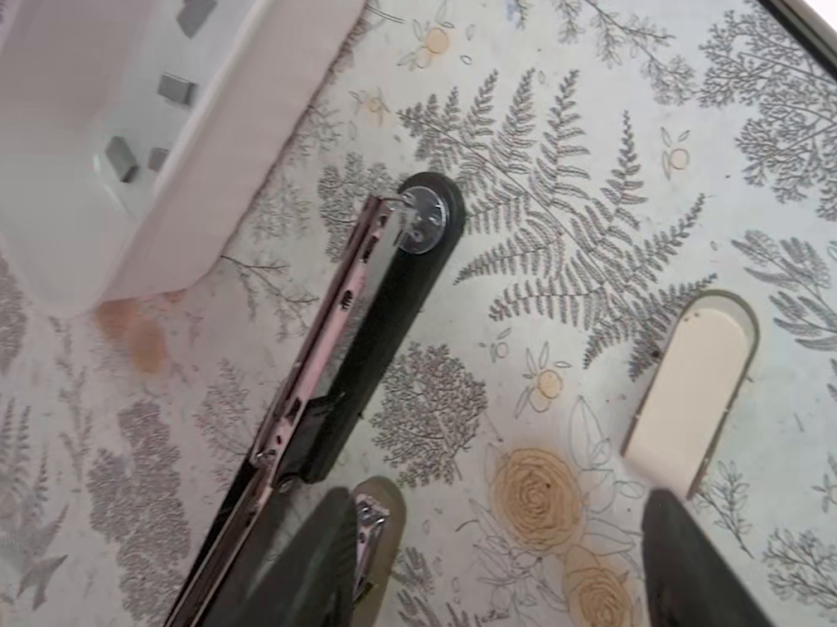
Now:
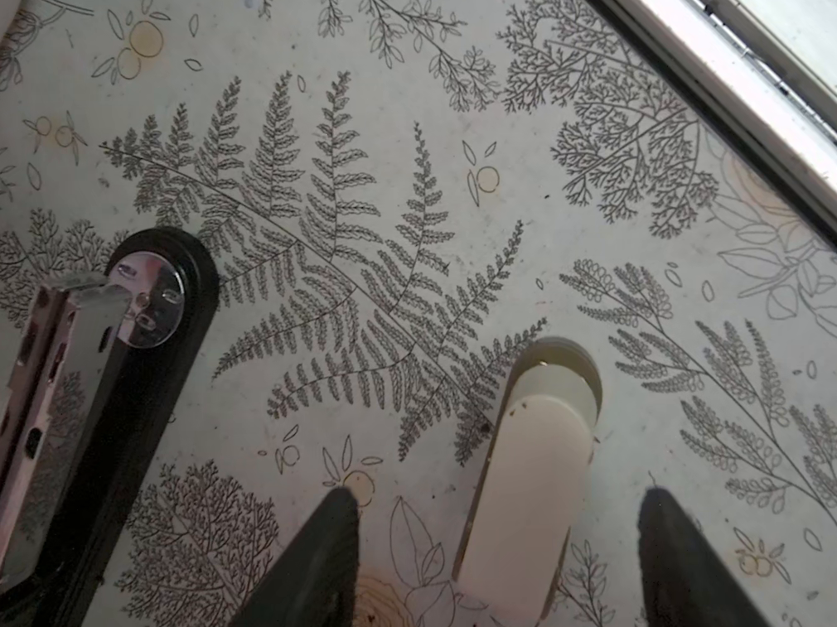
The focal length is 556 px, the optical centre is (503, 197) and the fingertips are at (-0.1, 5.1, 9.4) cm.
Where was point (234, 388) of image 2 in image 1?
[467, 294]
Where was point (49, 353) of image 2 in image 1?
[363, 242]
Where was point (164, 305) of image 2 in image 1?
[430, 225]
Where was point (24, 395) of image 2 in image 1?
[343, 268]
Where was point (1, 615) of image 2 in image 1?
[311, 411]
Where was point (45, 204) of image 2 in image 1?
[357, 150]
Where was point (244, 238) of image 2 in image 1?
[487, 186]
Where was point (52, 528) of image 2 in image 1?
[342, 365]
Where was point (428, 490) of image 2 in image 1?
[604, 395]
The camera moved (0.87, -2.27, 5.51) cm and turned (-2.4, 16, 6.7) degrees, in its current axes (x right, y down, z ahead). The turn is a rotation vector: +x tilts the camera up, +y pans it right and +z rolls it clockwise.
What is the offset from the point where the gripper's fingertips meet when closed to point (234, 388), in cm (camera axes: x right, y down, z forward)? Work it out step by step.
In image 1: (467, 294)
Lens distortion: small
Corrected for the turn = (467, 294) rotated by (2.4, -16, -6.7) degrees = (316, 288)
Parallax in y = 288 − 388 = -100 px
Pixels from centre = 288 − 197 = 91 px
Depth = (focal length × move down − pixels from centre × move ahead) ÷ parallax = (556 × (-2.27) − 91 × 5.51) ÷ (-100) = (-1262.12 − 501.41) ÷ (-100) = -1763.53 ÷ (-100) = 17.6 cm
Right of the camera ≈ -8.5 cm
Down from the camera ≈ 5.6 cm
Offset = (right, down, depth) − fingertips = (-8.5, 5.6, 17.6) − (-0.1, 5.1, 9.4) = (-8.4, 0.5, 8.2) cm
Would the fingertips close on that exact spot? no
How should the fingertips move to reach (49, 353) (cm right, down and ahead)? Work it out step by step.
In image 1: (363, 242)
Lens distortion: small
Corrected for the turn = (363, 242) rotated by (2.4, -16, -6.7) degrees = (187, 250)
Parallax in x = 187 − 49 = 138 px
Pixels from centre = 187 − 503 = -316 px
Depth = (focal length × move right − pixels from centre × move ahead) ÷ parallax = (556 × 0.87 − (-316) × 5.51) ÷ 138 = (483.72 − (-1741.16)) ÷ 138 = 2224.88 ÷ 138 = 16.1 cm
Right of the camera ≈ -13.1 cm
Down from the camera ≈ 4.2 cm
Offset = (right, down, depth) − fingertips = (-13.1, 4.2, 16.1) − (-0.1, 5.1, 9.4) = (-13.0, -0.9, 6.7) cm
Would the fingertips close on that exact spot? no
